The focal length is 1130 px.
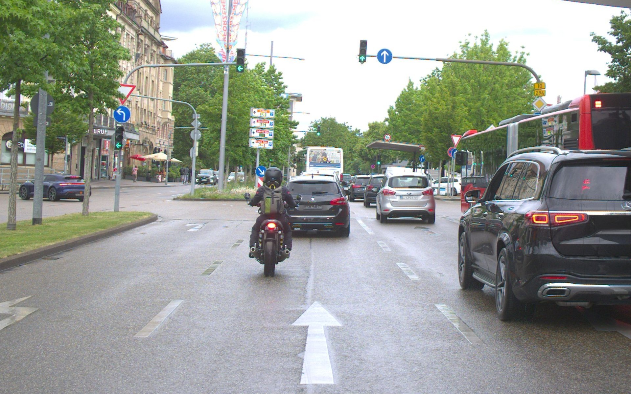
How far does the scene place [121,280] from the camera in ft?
51.5

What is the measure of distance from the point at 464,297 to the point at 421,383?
5.87m

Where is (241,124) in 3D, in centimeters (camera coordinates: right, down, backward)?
(-411, -388, -6453)

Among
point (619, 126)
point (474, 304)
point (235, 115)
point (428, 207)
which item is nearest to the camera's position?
point (474, 304)

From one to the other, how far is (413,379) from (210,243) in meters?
15.7

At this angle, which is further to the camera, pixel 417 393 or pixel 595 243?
pixel 595 243

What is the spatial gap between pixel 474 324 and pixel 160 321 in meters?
3.23

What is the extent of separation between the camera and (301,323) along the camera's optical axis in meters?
11.6

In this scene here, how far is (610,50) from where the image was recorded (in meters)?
55.8

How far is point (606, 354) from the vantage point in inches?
390

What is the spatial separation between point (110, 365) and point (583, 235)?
14.8 ft

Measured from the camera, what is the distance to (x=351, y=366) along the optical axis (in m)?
9.08

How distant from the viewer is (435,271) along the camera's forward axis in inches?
701

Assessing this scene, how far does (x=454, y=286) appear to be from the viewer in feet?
51.0

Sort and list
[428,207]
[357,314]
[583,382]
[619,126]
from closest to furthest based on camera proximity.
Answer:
1. [583,382]
2. [357,314]
3. [619,126]
4. [428,207]

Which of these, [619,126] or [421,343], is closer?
[421,343]

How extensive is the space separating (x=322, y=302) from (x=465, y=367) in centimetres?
440

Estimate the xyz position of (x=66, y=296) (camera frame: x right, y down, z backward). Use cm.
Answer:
(-297, 124, -1354)

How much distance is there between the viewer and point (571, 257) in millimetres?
10367

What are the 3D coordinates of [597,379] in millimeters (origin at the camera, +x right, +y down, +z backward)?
(2214, 1442, -8783)

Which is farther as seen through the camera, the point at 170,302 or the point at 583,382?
the point at 170,302

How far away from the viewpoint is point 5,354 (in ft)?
30.5

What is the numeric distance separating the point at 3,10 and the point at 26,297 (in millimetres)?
7562
